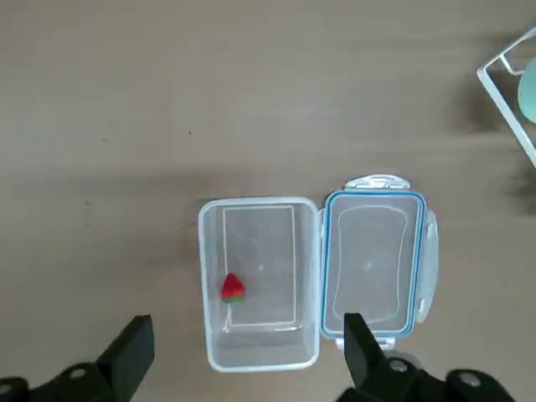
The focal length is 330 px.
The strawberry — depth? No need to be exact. approx. 41 cm
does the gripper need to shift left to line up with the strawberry yep
